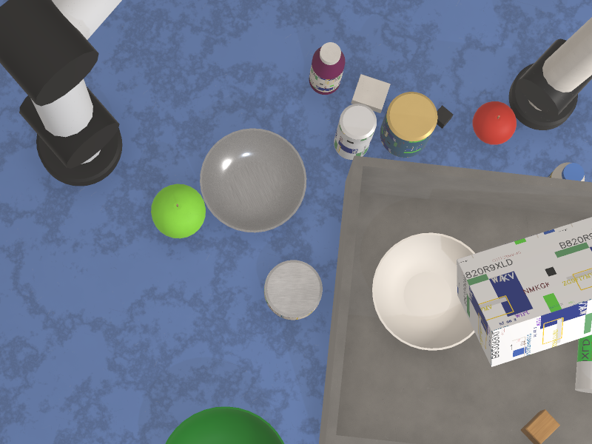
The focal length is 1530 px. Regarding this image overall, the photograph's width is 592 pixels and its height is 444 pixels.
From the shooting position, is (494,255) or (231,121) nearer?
(494,255)

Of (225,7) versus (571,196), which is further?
(225,7)

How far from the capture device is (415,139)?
2.20m

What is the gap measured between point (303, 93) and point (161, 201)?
28.5 centimetres

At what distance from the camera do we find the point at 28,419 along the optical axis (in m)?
2.21

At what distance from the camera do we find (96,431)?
2206 millimetres

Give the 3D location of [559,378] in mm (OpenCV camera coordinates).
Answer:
(387, 230, 2245)

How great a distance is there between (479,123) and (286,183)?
0.30m

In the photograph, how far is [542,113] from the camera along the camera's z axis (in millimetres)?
2287

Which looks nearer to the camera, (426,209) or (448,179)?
(448,179)

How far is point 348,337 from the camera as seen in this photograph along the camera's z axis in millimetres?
2244

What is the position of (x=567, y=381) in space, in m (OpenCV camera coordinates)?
(0.400, 0.235, 2.245)

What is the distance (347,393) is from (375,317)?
0.12 meters

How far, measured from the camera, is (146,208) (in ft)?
7.45

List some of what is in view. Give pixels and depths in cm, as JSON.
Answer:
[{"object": "block", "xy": [540, 427], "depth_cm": 219.0}, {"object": "can", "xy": [354, 131], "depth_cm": 216.8}]

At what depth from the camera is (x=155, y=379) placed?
7.295 ft

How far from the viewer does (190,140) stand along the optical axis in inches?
90.27

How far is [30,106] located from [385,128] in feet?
1.69
